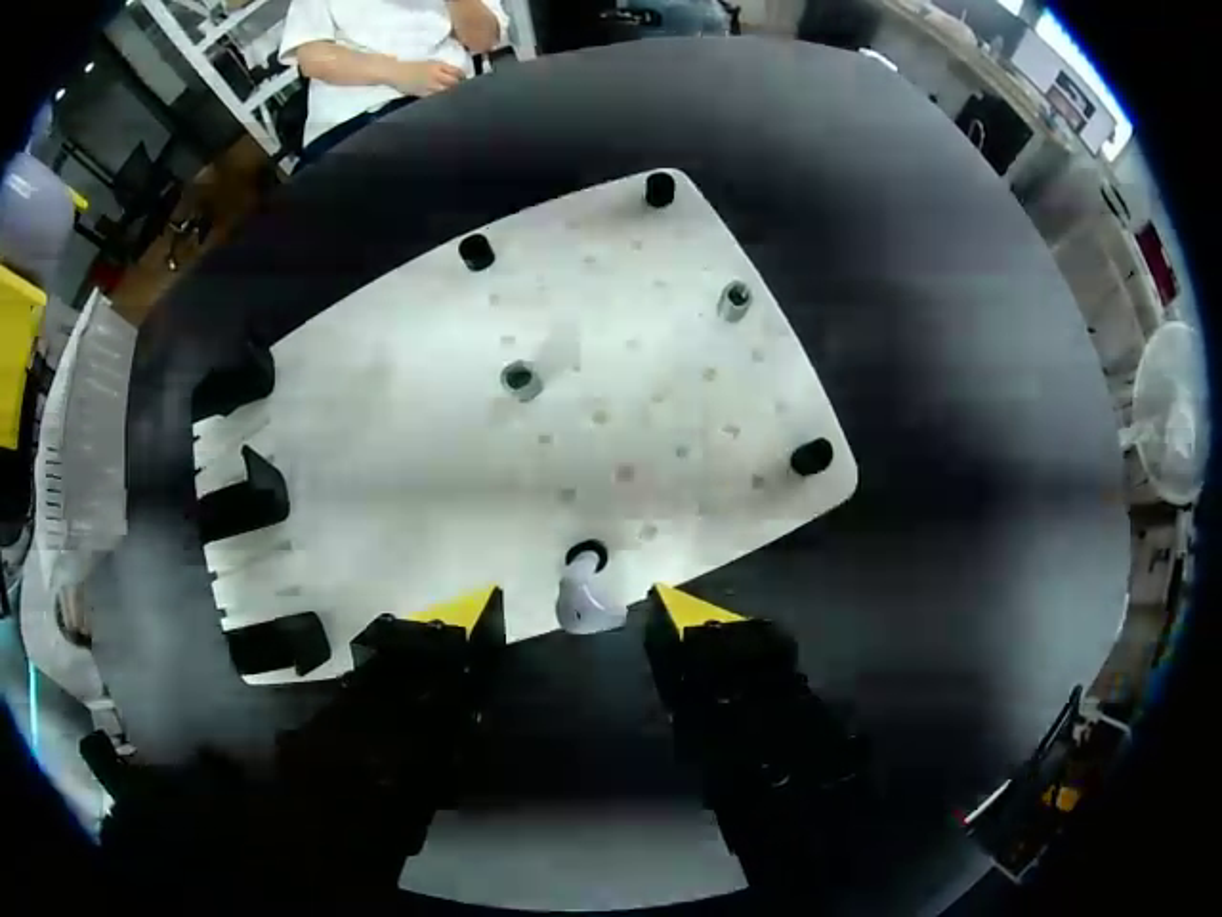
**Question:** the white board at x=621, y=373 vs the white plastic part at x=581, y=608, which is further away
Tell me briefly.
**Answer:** the white board

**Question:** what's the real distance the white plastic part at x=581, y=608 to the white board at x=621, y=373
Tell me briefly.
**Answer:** Looks like 3.1 in.

